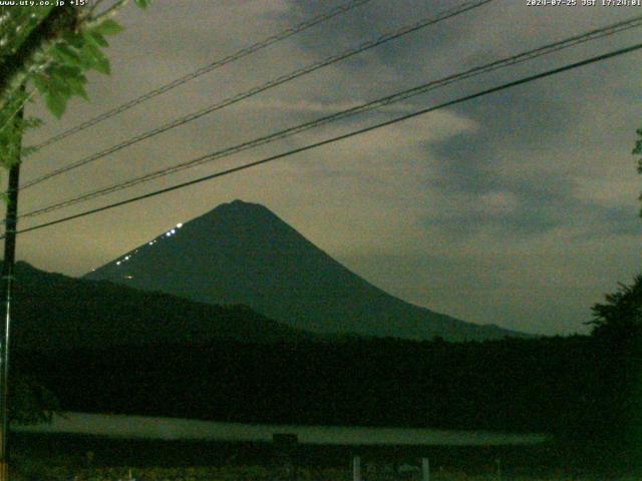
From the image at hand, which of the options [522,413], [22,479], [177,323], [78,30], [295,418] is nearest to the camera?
[78,30]

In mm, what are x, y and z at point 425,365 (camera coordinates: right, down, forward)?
(3277, 3905, 29422)

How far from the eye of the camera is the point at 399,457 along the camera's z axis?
19.1 m

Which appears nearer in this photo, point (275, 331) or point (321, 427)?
point (321, 427)

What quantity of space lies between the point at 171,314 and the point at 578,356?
50531 millimetres

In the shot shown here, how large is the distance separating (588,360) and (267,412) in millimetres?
12994

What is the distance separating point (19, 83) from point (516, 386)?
25088 millimetres

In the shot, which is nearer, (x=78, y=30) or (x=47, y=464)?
(x=78, y=30)

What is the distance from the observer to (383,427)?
99.5 feet

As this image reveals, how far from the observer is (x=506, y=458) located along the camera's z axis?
18938mm

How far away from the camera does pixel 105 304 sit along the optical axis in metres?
74.8

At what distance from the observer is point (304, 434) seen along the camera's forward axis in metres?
27.7

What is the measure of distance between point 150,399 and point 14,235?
71.5 ft

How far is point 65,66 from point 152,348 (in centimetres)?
3359

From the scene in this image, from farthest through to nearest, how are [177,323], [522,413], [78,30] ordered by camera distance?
[177,323] > [522,413] > [78,30]

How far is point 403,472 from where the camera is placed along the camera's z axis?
11703 millimetres

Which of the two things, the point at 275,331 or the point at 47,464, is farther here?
the point at 275,331

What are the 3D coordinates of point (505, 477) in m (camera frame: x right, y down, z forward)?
(3.09, 3.98, 15.79)

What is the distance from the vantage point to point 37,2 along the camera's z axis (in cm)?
417

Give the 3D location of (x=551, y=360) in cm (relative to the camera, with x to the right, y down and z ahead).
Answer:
(644, 335, 2633)

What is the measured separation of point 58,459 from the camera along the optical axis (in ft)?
66.1

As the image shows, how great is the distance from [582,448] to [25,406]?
38.7 feet

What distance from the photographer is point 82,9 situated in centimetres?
374
